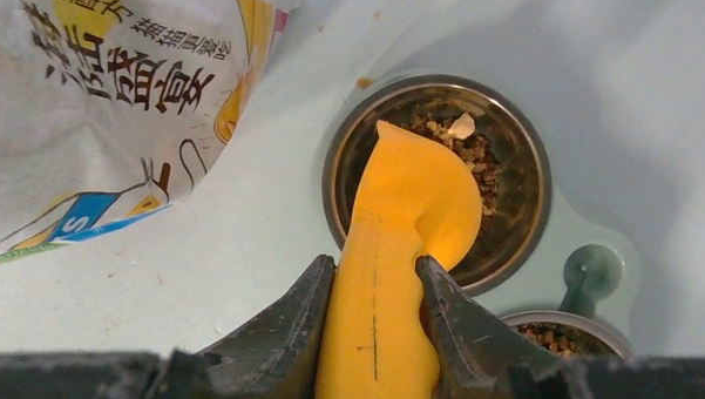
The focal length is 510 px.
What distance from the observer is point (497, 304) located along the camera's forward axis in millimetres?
292

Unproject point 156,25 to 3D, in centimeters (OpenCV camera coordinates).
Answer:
(-6.9, -6.2, 18.2)

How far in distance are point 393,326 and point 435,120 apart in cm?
24.2

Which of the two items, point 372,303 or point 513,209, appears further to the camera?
point 513,209

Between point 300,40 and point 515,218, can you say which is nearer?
point 515,218

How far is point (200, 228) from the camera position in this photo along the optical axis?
366mm

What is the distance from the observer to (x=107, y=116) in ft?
0.57

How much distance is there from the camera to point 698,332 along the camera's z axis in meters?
0.33

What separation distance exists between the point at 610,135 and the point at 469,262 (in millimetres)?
132

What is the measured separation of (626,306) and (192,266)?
287mm

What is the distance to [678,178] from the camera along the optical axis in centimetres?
32.5

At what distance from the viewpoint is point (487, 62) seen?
1.102 feet

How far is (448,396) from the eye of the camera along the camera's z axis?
73mm

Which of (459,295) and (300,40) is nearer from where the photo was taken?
(459,295)

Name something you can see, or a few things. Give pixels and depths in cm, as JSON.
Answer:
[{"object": "yellow scoop", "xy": [402, 216], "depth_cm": 15.8}]

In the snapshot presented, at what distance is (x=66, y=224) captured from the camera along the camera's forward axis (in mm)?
169

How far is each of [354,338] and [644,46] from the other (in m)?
0.33

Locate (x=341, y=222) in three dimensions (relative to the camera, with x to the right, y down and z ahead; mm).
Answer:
(-6, 14, 302)
